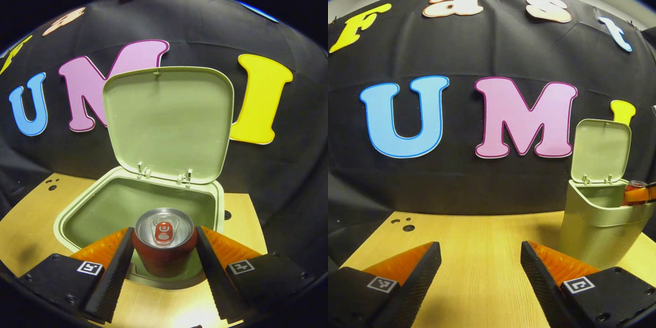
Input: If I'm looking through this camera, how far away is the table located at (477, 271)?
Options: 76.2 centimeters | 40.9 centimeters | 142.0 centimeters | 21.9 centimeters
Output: 40.9 centimeters
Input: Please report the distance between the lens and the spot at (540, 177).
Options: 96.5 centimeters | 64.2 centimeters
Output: 64.2 centimeters
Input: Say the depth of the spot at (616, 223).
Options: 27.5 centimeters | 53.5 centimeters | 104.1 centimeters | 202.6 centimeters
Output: 27.5 centimeters
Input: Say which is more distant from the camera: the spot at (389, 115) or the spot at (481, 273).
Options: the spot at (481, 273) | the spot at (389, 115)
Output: the spot at (389, 115)
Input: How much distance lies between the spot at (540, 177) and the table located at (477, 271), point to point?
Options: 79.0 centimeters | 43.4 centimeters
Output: 43.4 centimeters
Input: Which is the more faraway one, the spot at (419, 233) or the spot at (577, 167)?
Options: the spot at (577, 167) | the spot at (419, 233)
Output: the spot at (419, 233)
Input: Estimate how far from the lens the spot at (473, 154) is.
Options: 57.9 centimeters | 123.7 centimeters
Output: 57.9 centimeters
